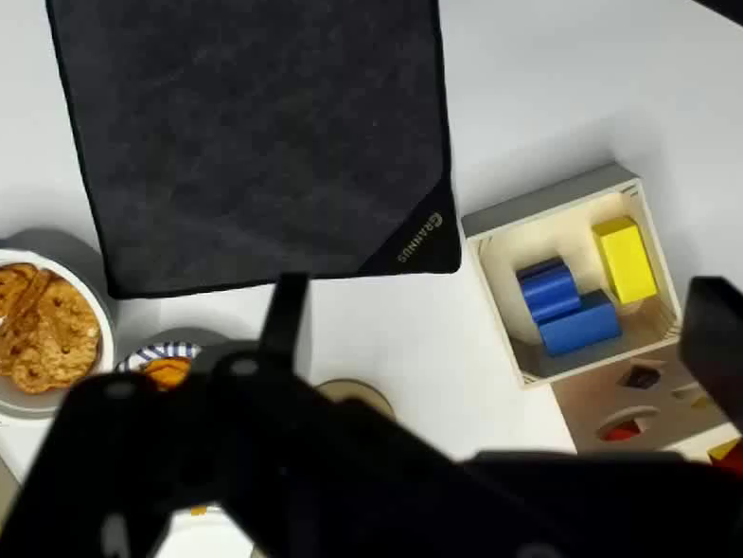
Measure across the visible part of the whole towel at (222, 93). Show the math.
True size ≈ 31.0 cm
Opposite edges: (68, 108), (443, 74)
Size in the image = √((443 − 68)² + (108 − 74)²) = 377 px
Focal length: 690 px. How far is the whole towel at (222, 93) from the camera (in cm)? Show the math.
Depth = focal length × true size / size in the image = 690 × 31.0 / 377 = 56.7 cm
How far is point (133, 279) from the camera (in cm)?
61.1
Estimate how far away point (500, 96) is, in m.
0.55
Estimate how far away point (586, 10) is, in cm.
52.6
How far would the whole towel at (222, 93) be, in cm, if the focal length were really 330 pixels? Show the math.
Depth = focal length × true size / size in the image = 330 × 31.0 / 377 = 27.1 cm
